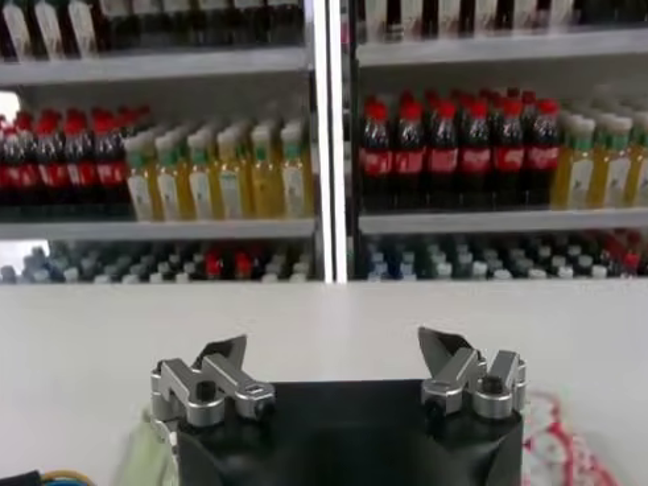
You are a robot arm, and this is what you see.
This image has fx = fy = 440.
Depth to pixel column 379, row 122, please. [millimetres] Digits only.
934
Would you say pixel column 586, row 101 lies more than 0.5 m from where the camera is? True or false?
true
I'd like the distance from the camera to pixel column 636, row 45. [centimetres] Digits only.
84.7
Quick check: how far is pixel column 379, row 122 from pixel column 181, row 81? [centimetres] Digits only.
63.4
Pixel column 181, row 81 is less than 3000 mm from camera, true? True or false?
true
